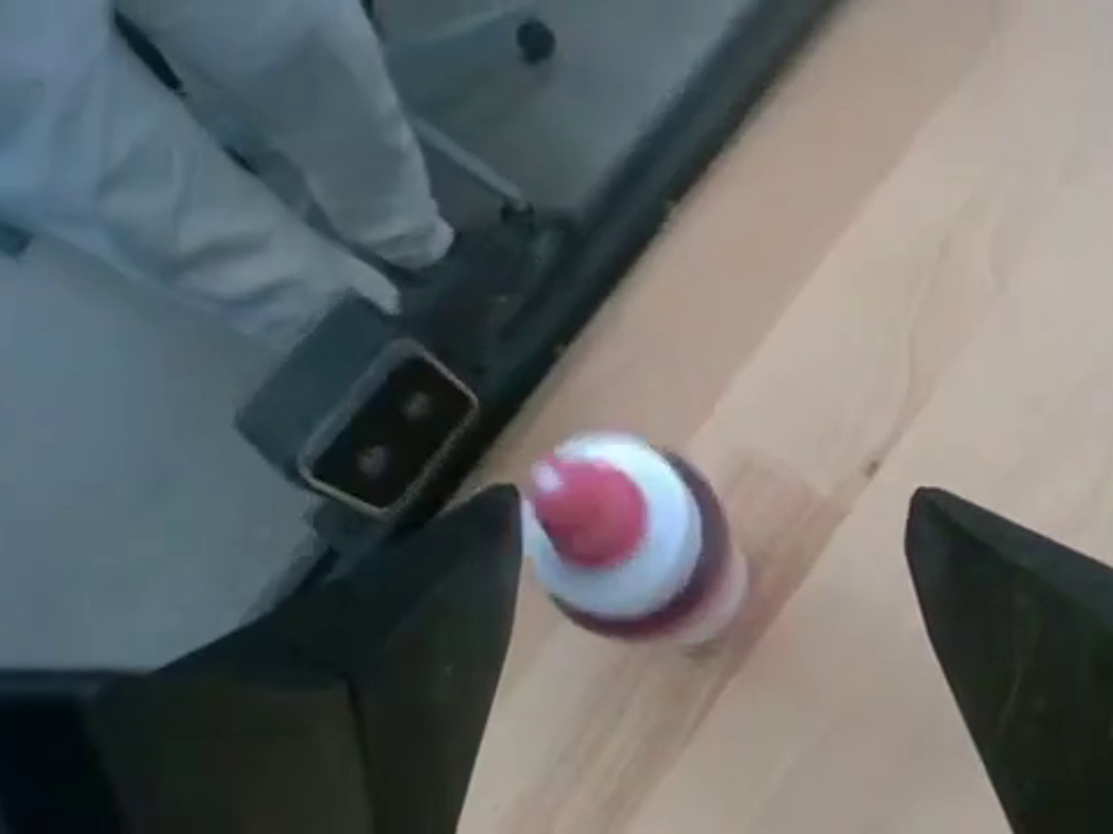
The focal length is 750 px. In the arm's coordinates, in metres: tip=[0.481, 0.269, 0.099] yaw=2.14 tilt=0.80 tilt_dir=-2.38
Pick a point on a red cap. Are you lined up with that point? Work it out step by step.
Red cap: pixel (587, 499)
Spot straight below the gripper: (726, 554)
Gap right in the picture ≈ -0.014 m
Gap up in the picture ≈ 0.000 m
Picture right, in the arm's axes = (cos(yaw), sin(yaw)) = (cos(2.14), sin(2.14)) = (-0.539, 0.842)
Picture up, in the arm's axes = (-sin(yaw), cos(yaw)) = (-0.842, -0.539)
Move = gap right × picture right + gap up × picture up = -0.014 × (-0.539, 0.842) + 0.000 × (-0.842, -0.539) = (0.008, -0.012) m
New position = tip + move = (0.481, 0.269) + (0.008, -0.012) = (0.489, 0.257) m
Distance to move = √(0.008² + (-0.012)²) = 0.014 m
Lined up (within 0.02 m)? 0.014 < 0.02, so yes
